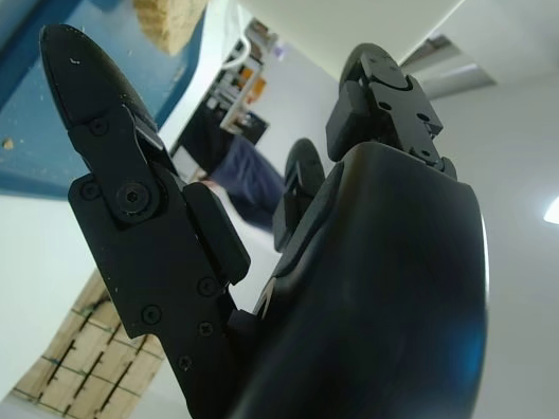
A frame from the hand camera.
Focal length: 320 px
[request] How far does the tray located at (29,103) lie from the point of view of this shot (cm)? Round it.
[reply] 13 cm
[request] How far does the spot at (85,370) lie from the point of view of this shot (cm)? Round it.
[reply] 303 cm
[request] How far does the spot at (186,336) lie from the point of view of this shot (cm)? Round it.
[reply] 7 cm
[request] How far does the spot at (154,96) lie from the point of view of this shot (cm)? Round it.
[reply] 30 cm
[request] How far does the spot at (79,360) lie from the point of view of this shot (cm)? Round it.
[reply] 301 cm
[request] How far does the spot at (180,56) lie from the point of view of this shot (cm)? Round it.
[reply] 30 cm
